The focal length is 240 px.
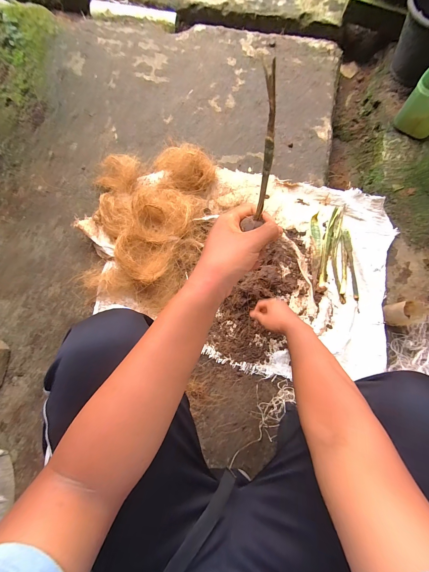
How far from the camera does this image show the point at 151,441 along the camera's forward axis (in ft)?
0.894

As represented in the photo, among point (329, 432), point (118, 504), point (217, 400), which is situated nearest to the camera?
point (118, 504)

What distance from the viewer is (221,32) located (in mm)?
1056

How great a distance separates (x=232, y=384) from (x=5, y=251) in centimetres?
86.0

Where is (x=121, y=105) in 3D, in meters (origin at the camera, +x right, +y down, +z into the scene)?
(-0.368, -0.709, 0.955)

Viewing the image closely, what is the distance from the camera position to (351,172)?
41.75 inches

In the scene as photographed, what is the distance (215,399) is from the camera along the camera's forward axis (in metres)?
0.709

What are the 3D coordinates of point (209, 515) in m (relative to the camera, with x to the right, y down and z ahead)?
(-0.007, 0.344, 0.364)

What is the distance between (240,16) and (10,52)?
1008 millimetres

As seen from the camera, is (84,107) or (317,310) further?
(84,107)

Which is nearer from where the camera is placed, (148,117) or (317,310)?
(317,310)

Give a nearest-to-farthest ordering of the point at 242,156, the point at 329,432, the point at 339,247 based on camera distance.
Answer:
1. the point at 329,432
2. the point at 339,247
3. the point at 242,156

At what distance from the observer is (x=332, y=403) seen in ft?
1.024

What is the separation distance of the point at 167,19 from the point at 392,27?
102.0 cm

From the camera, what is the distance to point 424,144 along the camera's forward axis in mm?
904

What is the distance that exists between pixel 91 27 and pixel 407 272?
5.415ft

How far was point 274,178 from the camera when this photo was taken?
86.7 cm

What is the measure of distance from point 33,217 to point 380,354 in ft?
3.971

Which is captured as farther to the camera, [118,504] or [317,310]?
[317,310]

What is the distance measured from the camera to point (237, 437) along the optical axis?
68.5 cm

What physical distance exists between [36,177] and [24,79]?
483 mm

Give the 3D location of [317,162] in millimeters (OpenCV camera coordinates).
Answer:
(378, -455, 896)

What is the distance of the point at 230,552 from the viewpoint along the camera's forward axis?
34.1 cm
